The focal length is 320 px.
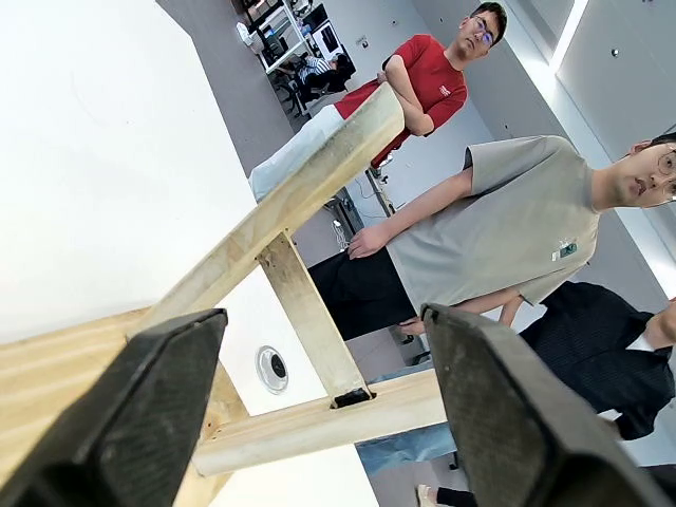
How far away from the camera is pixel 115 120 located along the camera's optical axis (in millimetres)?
308

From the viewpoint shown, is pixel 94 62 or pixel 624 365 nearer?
pixel 94 62

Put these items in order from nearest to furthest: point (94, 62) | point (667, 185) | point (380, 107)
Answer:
point (380, 107) → point (94, 62) → point (667, 185)

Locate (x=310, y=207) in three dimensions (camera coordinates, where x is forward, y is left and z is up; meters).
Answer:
(0.178, 0.013, 0.040)

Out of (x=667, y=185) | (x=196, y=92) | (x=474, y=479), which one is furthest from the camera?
(x=667, y=185)

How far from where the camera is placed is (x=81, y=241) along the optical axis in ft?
0.74

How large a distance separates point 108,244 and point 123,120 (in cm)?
15.4

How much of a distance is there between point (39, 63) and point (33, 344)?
0.25m

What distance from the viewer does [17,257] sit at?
0.610 ft

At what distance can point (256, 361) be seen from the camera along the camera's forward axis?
343 mm

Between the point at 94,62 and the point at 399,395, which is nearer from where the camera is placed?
the point at 399,395

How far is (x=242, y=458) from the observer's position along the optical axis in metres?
0.20

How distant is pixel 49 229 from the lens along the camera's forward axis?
0.21 m

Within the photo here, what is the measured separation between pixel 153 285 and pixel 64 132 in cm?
13.9

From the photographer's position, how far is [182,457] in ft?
0.24

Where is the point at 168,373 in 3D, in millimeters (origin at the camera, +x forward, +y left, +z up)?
(69, 35, -20)

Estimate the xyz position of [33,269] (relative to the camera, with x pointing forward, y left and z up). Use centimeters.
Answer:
(19.0, 17.9, 0.6)

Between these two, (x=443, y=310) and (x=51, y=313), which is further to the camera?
(x=51, y=313)

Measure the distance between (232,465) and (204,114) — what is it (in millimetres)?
475

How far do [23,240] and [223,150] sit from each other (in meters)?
0.33

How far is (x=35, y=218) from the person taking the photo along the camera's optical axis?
0.675ft

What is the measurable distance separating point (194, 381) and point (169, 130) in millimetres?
396

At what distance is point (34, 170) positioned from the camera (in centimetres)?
21.8
